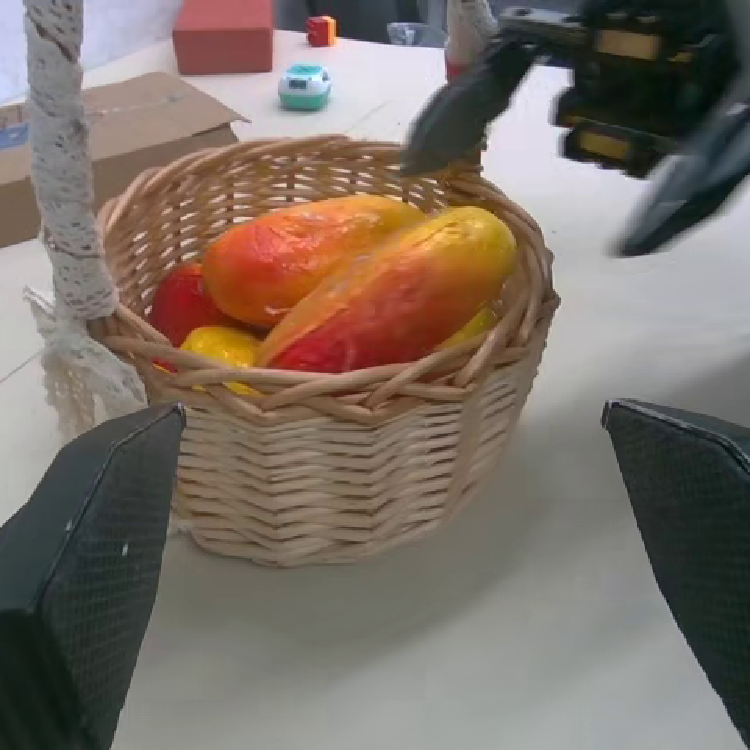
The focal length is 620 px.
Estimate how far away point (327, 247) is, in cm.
26.0
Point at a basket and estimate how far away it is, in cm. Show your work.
Pixel: (344, 467)
Endpoints: (48, 333), (536, 366)
Size in the image = √((536 − 48)² + (366 − 333)²) = 489 px
True size ≈ 16.5 cm
Depth = focal length × true size / size in the image = 620 × 16.5 / 489 = 20.9 cm
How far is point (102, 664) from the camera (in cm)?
6.6
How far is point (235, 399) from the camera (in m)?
0.186
